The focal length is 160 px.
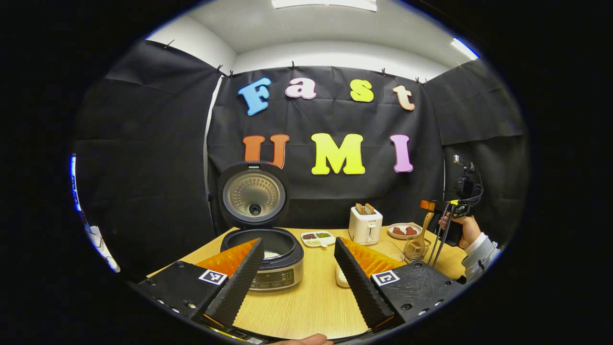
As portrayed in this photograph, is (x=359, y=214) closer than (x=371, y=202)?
Yes

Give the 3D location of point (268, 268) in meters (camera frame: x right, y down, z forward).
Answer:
(-0.077, 0.222, 0.257)

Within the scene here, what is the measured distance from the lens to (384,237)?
605 millimetres

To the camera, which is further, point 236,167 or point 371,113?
point 371,113

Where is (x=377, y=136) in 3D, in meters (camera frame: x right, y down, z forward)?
(0.459, -0.278, 0.870)

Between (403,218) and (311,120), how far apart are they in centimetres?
93.1

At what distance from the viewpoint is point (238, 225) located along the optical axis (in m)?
0.428

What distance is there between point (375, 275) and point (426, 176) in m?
1.019

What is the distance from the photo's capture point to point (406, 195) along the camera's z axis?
2.662ft

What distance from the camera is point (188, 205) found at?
709 millimetres

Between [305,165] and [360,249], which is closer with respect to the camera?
[360,249]

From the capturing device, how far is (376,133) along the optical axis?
34.32 inches

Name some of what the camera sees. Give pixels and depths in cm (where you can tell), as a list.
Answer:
- chopstick holder [414,249]: 37.1 cm
- wooden spoon [424,230]
- rice cooker [268,256]
- wooden table [306,296]

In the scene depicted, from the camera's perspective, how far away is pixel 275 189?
0.453 metres

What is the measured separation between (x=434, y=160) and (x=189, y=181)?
157.0 cm

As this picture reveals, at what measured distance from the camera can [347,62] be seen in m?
0.933

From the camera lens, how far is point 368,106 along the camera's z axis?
88.5 centimetres

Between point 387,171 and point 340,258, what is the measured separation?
34.27 inches
